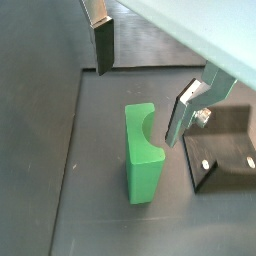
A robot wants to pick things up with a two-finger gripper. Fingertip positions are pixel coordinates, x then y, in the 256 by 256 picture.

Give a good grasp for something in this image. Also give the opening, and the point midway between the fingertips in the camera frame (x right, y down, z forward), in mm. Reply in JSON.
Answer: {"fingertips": [[119, 120], [169, 182]], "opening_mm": 89, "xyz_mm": [22, 18, 197]}

